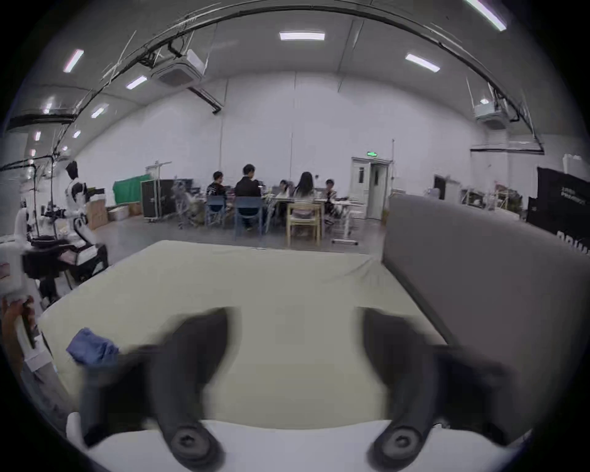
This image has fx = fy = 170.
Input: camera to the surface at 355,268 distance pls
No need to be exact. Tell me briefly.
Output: In camera coordinates, the surface at 355,268 has a depth of 43 inches.
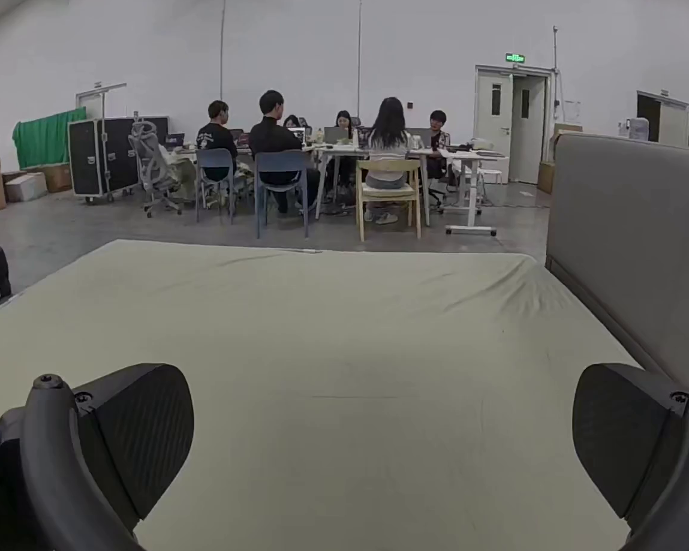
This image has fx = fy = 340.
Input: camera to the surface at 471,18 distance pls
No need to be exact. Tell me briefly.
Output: In camera coordinates, the surface at 471,18 has a depth of 173 inches.
